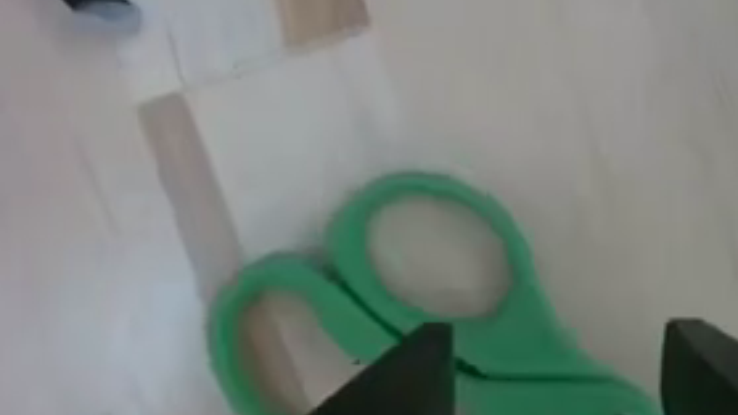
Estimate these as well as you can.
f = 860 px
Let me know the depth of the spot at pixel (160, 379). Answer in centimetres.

Roughly 16.1 cm.

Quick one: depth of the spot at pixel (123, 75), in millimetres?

Roughly 162 mm.

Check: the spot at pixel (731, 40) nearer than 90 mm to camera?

No.

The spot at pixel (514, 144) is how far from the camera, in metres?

Roughly 0.154 m.

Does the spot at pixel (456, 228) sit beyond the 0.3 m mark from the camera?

No.

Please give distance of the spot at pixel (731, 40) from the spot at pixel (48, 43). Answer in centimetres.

Roughly 12.4 cm.

